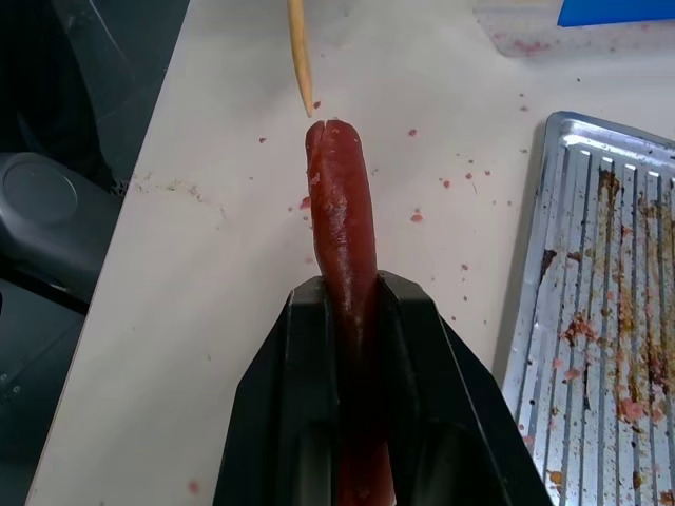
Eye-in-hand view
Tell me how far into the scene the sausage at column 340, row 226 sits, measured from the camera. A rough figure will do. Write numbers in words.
Eighty-seven millimetres.
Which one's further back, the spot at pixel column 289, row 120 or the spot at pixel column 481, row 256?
The spot at pixel column 289, row 120.
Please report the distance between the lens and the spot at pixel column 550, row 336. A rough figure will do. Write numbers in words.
One hundred seventy-three millimetres.
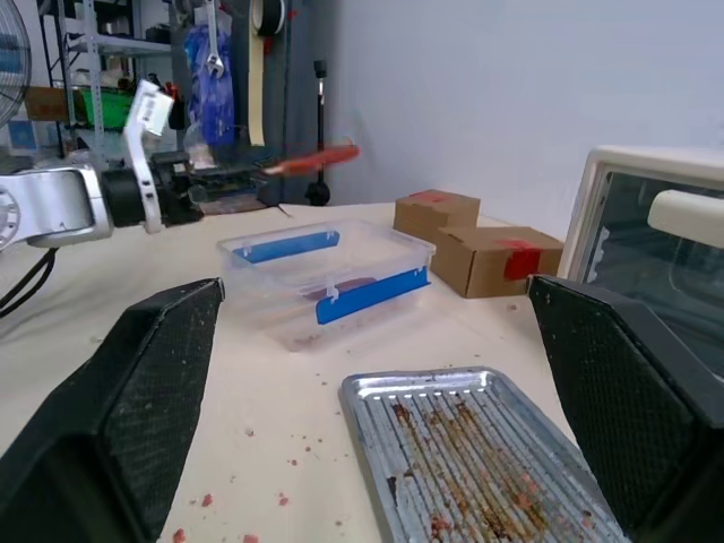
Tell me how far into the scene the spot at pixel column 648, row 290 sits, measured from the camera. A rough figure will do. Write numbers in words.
Three hundred seventy-six millimetres.
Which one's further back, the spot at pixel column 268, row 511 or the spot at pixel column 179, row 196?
The spot at pixel column 179, row 196.
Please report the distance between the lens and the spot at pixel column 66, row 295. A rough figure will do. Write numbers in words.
Four hundred fifty-two millimetres.
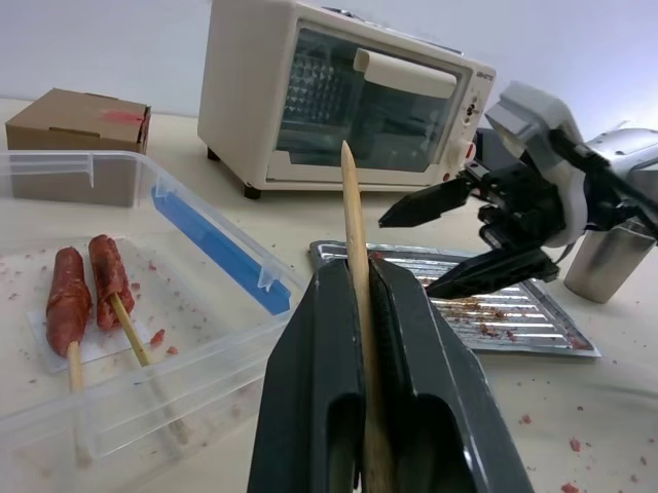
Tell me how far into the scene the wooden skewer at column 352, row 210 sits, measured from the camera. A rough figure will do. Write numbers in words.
One hundred nineteen millimetres.
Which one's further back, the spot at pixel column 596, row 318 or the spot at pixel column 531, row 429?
The spot at pixel column 596, row 318.
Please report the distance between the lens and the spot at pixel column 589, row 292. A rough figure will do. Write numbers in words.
Four hundred forty-eight millimetres.
